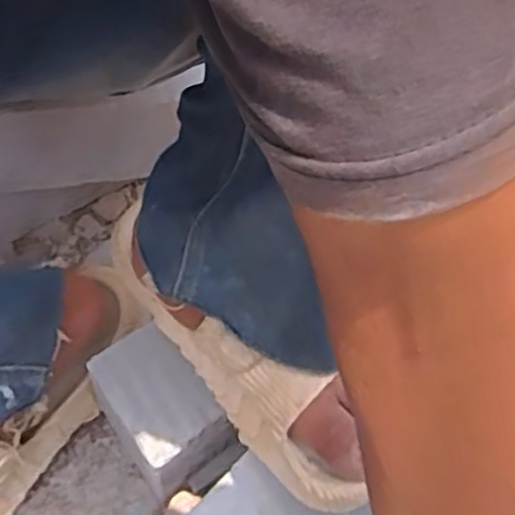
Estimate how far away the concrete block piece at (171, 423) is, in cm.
49.8
